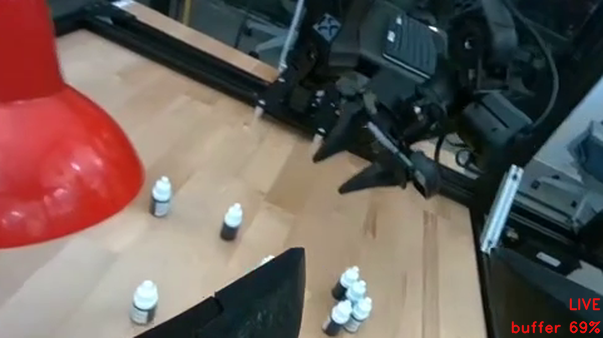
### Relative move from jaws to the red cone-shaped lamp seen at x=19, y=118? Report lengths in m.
0.172m left, 0.025m up and 0.102m forward to reach the red cone-shaped lamp seen at x=19, y=118.

